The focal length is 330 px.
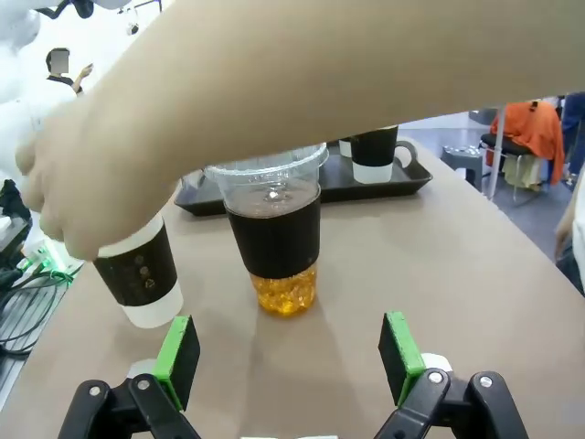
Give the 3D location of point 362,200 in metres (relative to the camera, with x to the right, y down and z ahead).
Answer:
(0.100, -0.041, 0.473)

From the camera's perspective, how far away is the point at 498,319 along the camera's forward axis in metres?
0.25

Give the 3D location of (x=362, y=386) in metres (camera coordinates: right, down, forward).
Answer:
(0.051, 0.116, 0.222)

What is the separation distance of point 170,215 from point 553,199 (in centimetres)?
292.0

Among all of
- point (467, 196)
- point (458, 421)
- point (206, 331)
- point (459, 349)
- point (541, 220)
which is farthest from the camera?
point (541, 220)

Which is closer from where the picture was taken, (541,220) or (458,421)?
(458,421)

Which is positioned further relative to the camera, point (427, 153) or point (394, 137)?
point (427, 153)

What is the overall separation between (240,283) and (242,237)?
0.11m

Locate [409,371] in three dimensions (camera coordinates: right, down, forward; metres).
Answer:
(0.037, 0.046, 0.096)

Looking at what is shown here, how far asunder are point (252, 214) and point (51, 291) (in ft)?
1.98

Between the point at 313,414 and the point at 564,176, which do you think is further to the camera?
the point at 564,176

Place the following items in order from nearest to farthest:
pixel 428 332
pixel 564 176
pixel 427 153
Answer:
pixel 428 332 → pixel 427 153 → pixel 564 176

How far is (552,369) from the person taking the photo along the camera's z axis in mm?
193

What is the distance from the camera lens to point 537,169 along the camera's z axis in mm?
2110

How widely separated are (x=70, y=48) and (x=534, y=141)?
389.2 centimetres

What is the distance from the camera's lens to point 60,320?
11.71 inches

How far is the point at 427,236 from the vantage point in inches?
14.95

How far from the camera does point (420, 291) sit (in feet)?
0.99

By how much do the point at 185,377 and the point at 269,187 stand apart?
130 mm

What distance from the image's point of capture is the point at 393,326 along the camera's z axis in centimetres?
11.8

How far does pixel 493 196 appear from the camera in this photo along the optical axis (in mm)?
2106

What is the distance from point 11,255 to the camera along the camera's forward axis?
2.089ft

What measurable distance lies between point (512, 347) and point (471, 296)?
0.07 metres
